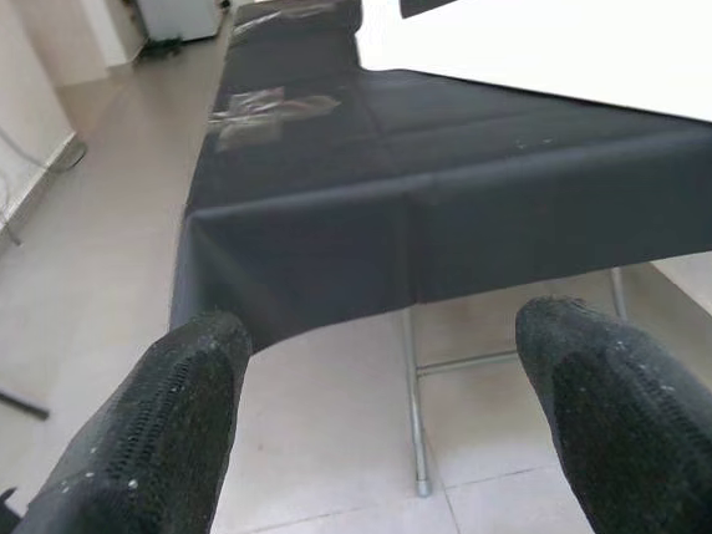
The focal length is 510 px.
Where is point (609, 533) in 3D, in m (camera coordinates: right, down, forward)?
(0.036, 0.038, 0.073)

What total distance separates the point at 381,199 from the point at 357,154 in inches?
2.28

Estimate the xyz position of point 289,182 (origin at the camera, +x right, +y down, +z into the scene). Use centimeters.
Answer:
(-4.8, -6.1, 36.6)

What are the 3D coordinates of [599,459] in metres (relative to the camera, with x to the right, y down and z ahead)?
(0.033, 0.026, 0.069)

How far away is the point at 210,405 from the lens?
0.074m

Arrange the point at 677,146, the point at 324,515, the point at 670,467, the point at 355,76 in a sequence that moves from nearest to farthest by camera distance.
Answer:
1. the point at 670,467
2. the point at 677,146
3. the point at 355,76
4. the point at 324,515

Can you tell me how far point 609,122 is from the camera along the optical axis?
363 mm

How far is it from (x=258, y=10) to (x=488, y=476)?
0.921 meters

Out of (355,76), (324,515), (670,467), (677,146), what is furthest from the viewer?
(324,515)

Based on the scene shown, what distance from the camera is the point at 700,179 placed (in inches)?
13.45

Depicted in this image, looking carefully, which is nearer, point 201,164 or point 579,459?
point 579,459

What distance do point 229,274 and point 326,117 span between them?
17.4 cm

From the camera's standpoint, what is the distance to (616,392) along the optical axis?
2.80 inches

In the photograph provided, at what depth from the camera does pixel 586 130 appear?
0.358 meters

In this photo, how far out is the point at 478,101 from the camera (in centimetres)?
42.4

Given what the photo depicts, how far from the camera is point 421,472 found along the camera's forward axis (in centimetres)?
89.3

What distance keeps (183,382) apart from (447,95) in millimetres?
417

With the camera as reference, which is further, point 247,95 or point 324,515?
point 324,515

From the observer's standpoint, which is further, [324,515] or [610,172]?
[324,515]

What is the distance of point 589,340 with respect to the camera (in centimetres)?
8.2

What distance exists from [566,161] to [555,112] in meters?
0.071

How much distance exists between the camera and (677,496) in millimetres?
59

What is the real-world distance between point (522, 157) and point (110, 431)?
33.0 cm
